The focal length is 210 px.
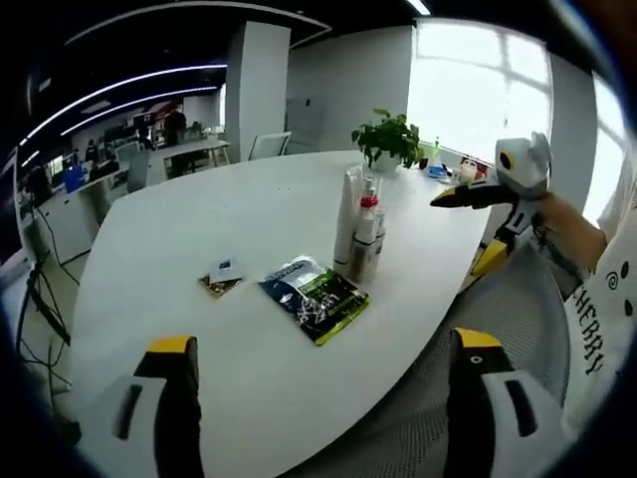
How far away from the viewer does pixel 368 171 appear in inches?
40.54

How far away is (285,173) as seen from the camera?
0.90 meters

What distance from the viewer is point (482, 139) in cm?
159.4

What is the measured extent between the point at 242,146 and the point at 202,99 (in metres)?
3.57

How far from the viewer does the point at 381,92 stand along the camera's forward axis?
84.89 inches

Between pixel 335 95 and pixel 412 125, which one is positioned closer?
pixel 412 125

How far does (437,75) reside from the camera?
1.60 metres

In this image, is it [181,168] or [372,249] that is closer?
[372,249]

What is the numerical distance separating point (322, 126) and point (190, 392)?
136.29 inches

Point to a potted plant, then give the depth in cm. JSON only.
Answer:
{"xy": [390, 137], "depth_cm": 90.3}

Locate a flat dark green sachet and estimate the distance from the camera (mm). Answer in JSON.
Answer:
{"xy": [313, 298], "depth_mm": 311}

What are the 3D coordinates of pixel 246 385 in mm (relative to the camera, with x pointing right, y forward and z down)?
(-89, 187, 170)

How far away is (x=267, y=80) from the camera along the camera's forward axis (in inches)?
87.74

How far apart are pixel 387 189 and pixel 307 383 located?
75.3 centimetres

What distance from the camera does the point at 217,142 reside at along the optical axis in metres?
2.25

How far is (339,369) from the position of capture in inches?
8.54

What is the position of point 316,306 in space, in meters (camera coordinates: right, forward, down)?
(-0.011, 0.299, 0.100)

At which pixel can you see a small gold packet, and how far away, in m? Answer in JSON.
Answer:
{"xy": [220, 276], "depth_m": 0.334}

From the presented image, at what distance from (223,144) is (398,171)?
2.01 m

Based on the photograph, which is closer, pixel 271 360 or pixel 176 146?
pixel 271 360
